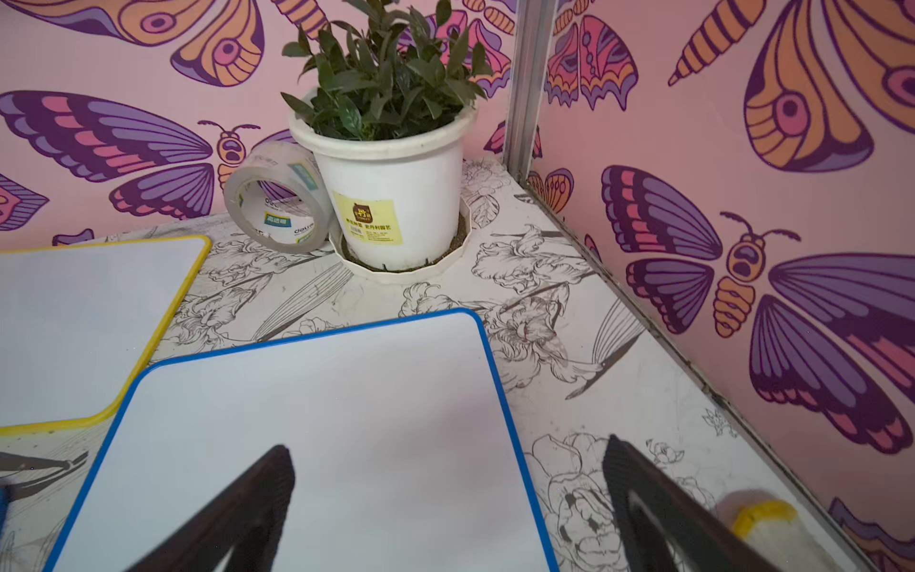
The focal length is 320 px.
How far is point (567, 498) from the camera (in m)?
0.215
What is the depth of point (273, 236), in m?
0.364
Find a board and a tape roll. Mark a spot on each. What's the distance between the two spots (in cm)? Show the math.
Board: pixel (382, 403), depth ≈ 25.8 cm
Tape roll: pixel (287, 173), depth ≈ 30.9 cm
Offset across the image ≈ 21.4 cm
Depth offset = 30.9 − 25.8 = 5.1 cm
Straight-line distance = √(offset across the image² + depth offset²) = √(21.4² + 5.1²) = 22.0 cm
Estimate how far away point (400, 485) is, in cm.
22.1
